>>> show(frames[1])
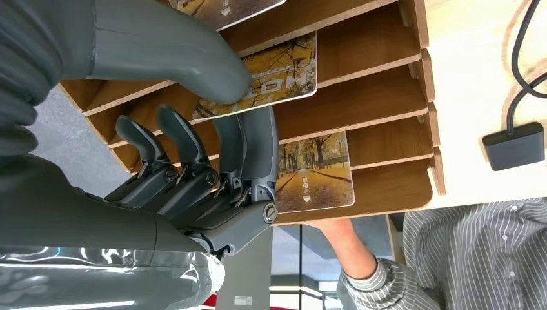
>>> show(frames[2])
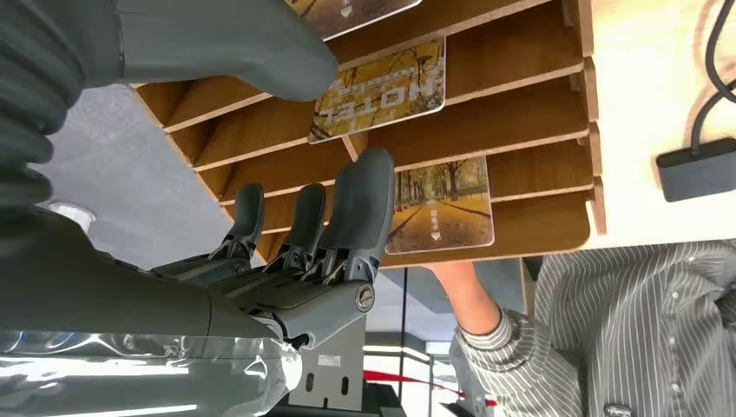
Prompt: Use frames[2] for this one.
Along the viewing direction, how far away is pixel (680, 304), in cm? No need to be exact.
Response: ~54 cm

